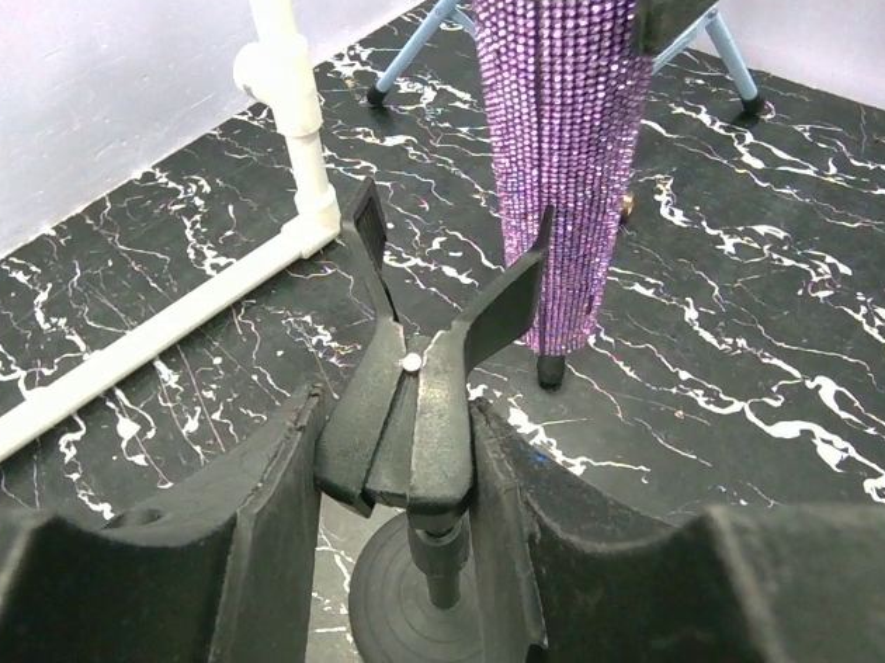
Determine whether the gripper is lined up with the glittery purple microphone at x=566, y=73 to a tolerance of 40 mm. no
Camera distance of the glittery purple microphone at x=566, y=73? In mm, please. It's 126 mm away.
